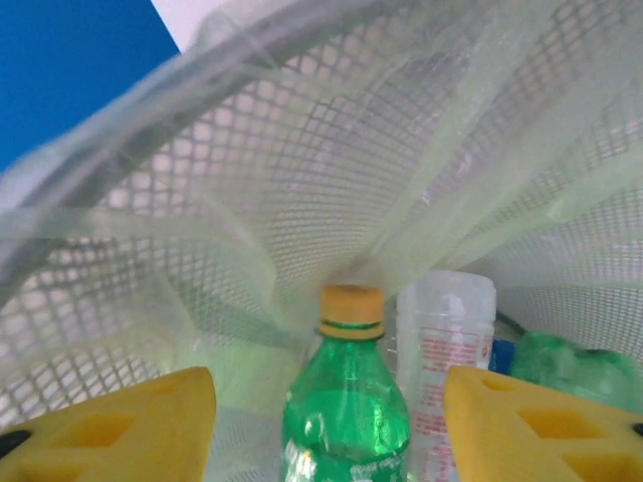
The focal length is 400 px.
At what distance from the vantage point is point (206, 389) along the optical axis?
3.49 inches

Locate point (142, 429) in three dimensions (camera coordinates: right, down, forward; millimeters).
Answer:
(-30, 31, 65)

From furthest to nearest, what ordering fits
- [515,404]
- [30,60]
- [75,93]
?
[75,93] > [30,60] > [515,404]

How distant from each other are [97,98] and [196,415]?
214mm

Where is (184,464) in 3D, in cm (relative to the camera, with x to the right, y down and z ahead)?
(-2.7, 4.4, 7.7)

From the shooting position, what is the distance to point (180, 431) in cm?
7.5

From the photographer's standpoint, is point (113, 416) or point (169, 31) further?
point (169, 31)

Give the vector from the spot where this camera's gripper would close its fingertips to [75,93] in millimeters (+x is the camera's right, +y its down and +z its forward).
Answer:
(-138, -116, 123)

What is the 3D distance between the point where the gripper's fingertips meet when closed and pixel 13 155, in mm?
232

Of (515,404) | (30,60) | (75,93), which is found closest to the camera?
(515,404)

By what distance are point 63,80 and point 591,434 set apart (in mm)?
258

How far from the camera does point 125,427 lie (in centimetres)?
7.0

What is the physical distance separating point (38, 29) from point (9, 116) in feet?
0.17

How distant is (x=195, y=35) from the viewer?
23.7 cm

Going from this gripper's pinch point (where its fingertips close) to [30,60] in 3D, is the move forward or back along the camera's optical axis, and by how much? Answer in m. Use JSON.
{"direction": "forward", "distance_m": 0.095}

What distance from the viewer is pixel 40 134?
0.22m

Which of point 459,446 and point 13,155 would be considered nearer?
point 459,446

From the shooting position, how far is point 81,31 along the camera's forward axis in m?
0.19

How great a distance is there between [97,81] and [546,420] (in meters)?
0.25

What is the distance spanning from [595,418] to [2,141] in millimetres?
274

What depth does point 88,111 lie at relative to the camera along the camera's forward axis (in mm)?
231

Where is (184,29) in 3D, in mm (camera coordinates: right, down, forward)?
(-81, -123, 229)

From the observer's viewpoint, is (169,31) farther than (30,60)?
Yes

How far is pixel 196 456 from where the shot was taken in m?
0.08

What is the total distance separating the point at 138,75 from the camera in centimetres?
23.3

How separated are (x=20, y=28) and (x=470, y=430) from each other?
23.4 centimetres

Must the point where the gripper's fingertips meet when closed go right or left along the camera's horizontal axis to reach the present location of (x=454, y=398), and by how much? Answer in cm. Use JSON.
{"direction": "right", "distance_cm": 2.8}
